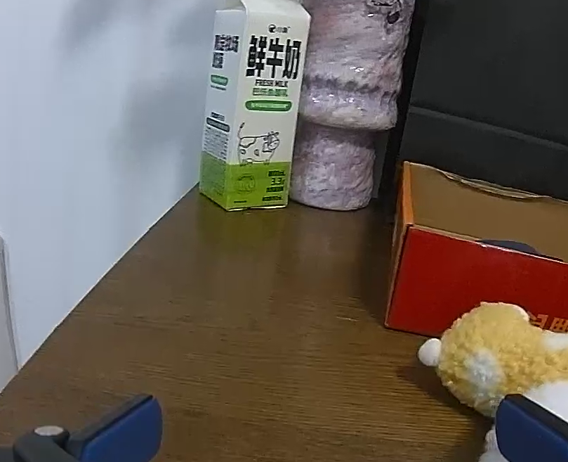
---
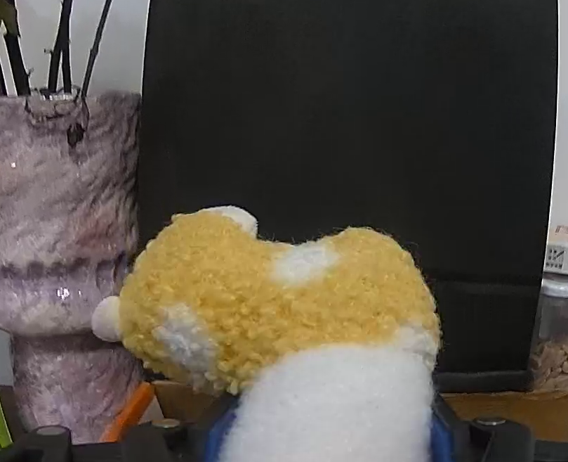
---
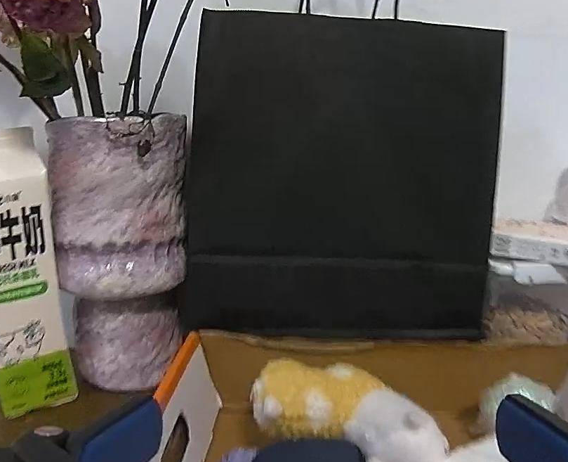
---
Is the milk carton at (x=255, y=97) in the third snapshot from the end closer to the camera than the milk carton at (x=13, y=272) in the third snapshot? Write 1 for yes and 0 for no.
0
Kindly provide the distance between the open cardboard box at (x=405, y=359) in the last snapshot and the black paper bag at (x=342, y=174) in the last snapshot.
155 millimetres
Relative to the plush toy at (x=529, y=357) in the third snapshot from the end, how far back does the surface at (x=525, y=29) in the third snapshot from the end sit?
258 millimetres
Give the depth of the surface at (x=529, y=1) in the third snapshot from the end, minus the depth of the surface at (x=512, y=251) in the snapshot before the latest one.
171 millimetres
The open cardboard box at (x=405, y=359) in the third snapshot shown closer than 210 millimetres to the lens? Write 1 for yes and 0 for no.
0
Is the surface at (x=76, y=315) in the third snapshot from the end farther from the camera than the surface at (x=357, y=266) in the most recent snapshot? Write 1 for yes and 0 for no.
0
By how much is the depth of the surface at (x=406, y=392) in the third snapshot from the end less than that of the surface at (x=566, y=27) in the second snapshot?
120 millimetres
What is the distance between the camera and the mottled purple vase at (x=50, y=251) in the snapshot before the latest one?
289 millimetres
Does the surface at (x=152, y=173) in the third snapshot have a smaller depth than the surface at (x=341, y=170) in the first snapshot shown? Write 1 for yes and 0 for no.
1
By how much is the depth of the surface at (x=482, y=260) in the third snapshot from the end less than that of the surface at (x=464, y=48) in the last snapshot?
85 millimetres
